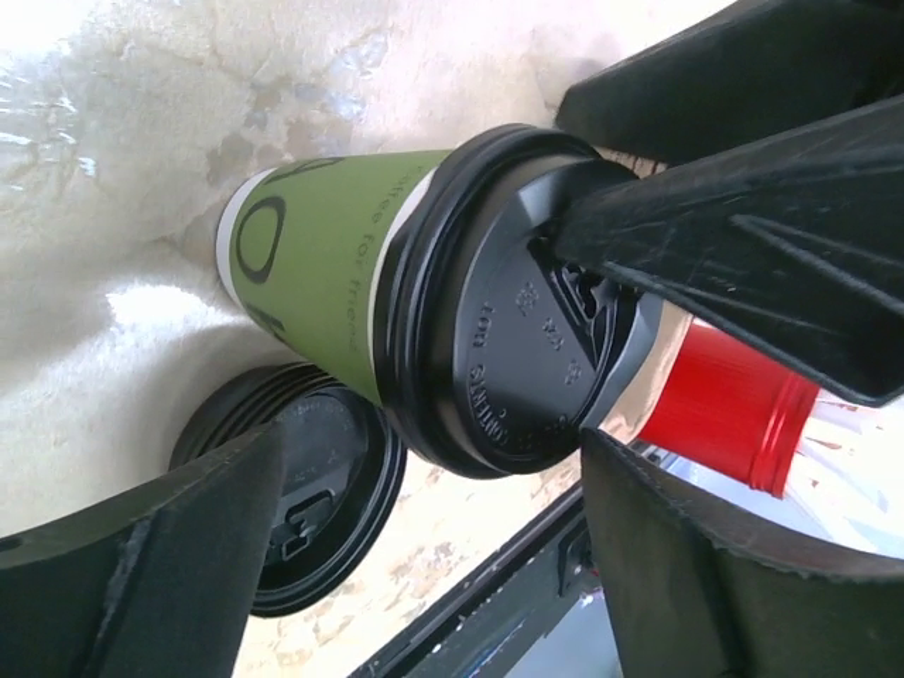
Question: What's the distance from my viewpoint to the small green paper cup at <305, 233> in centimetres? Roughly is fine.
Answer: 14 cm

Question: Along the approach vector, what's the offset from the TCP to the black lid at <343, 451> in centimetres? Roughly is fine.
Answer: 4 cm

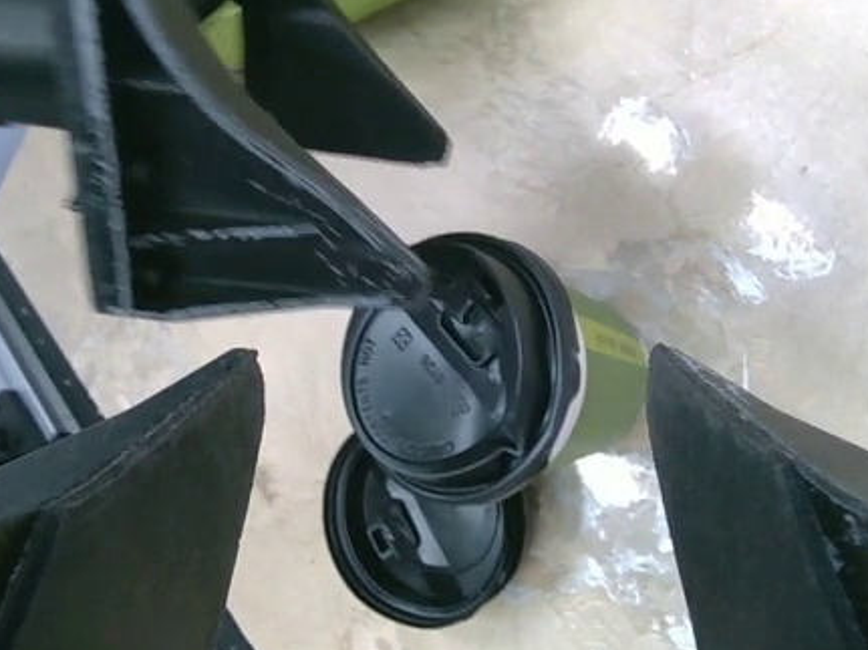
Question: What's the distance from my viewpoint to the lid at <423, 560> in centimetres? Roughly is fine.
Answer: 35 cm

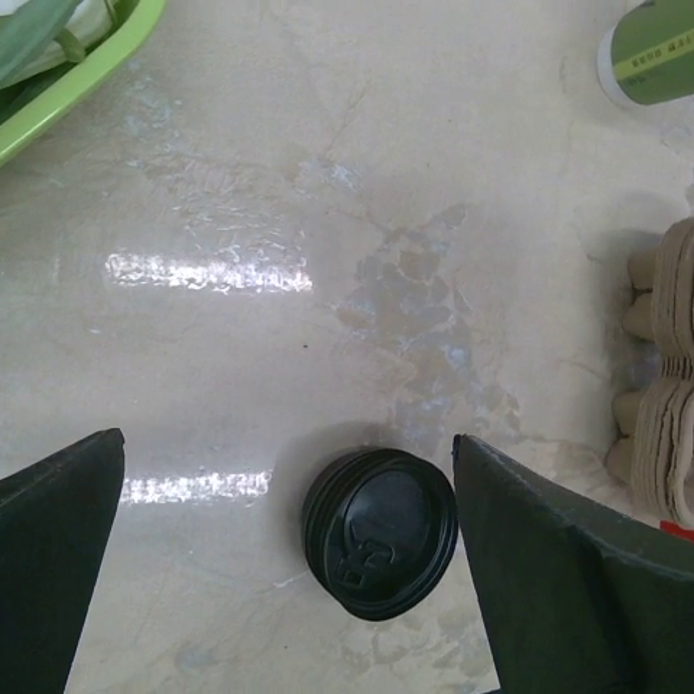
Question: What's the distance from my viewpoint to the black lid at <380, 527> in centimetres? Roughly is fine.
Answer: 32 cm

